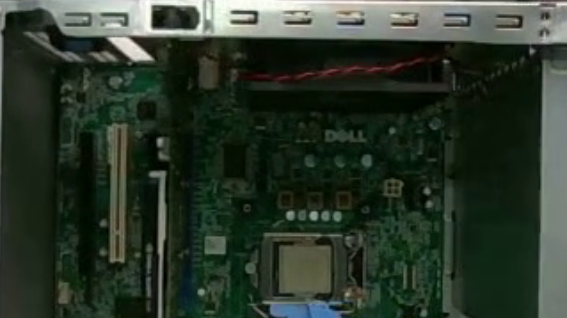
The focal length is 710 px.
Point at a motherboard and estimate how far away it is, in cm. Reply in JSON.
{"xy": [214, 203], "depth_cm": 44.3}
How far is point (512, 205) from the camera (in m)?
0.34
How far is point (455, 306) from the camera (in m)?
0.44
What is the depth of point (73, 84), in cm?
44.3
